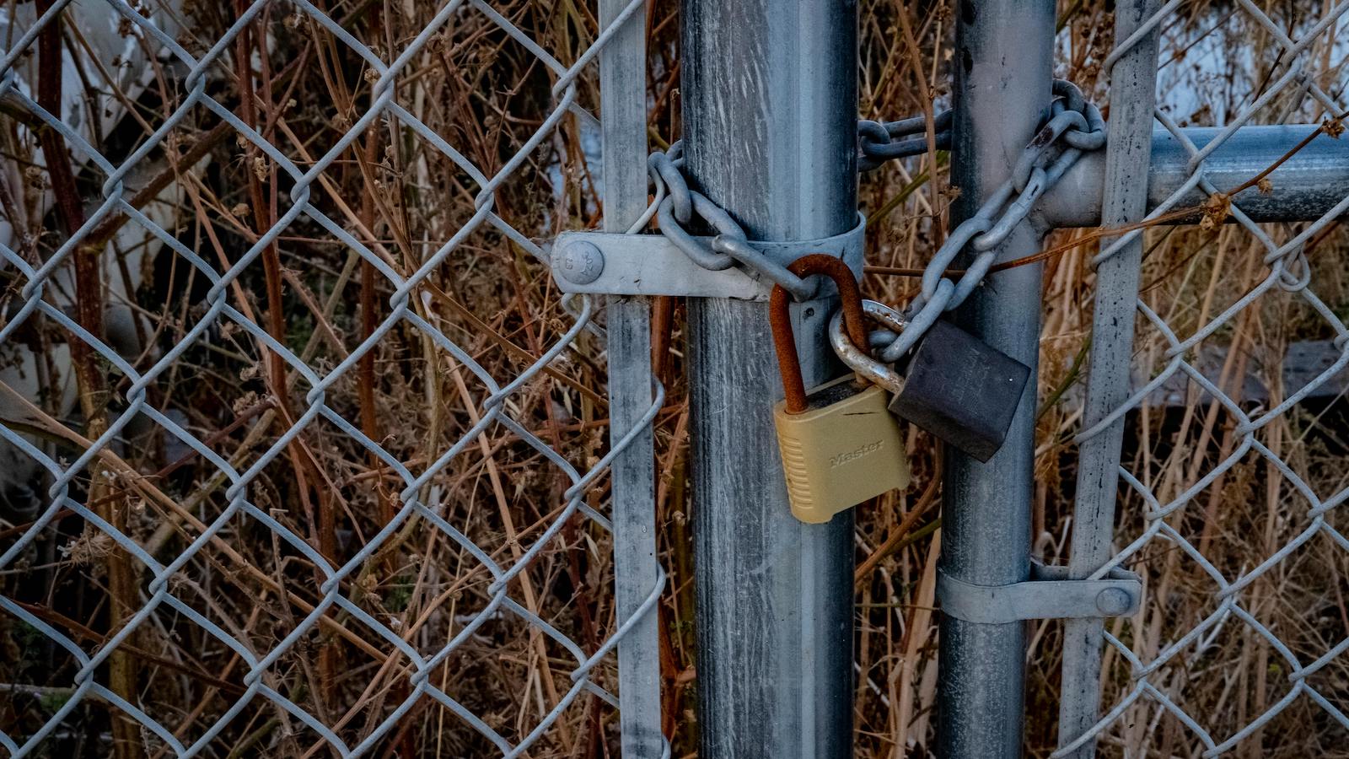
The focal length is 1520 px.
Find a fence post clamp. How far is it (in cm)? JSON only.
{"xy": [674, 266], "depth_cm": 64.7}
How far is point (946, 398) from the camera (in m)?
0.63
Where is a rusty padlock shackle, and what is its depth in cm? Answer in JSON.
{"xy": [786, 320], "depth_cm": 62.6}
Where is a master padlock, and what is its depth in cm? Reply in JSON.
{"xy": [831, 417], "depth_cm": 63.6}
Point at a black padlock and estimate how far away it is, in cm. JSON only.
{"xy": [944, 383], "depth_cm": 62.7}
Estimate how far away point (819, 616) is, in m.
0.69
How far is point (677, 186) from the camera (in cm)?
63.7
